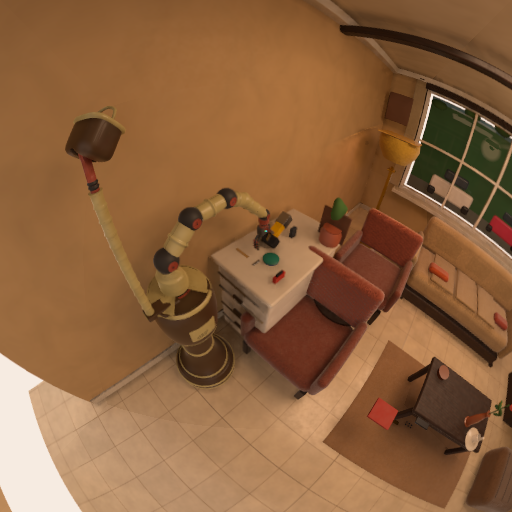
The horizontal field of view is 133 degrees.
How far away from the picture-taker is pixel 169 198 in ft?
3.68

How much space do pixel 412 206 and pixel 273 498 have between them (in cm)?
468.2

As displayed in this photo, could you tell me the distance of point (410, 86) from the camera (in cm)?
222.5

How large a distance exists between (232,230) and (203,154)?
0.69 meters

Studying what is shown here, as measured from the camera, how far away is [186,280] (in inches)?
41.67

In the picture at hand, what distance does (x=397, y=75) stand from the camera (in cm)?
226.0

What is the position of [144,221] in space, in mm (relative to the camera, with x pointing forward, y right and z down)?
(1076, -604, -187)

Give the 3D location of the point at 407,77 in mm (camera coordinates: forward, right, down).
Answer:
(2159, 2525, -2975)

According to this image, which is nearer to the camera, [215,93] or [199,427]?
[215,93]

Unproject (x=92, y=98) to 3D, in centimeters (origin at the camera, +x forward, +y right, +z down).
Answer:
(53.8, -65.0, -62.6)

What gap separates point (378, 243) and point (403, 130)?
2.33 meters

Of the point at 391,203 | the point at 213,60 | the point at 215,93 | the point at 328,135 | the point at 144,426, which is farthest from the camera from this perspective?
the point at 391,203

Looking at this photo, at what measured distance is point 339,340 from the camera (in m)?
1.65

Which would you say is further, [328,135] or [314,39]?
[328,135]

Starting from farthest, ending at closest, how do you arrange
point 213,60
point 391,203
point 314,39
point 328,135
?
1. point 391,203
2. point 328,135
3. point 314,39
4. point 213,60

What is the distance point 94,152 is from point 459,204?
4.60 m

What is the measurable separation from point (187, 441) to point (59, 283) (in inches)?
61.72

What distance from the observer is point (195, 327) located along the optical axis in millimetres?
1040

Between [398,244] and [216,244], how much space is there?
2041 millimetres

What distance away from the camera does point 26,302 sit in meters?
0.67

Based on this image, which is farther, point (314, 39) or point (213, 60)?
point (314, 39)

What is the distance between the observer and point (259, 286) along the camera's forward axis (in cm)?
141.9

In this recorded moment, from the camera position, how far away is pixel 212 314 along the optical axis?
1117 mm
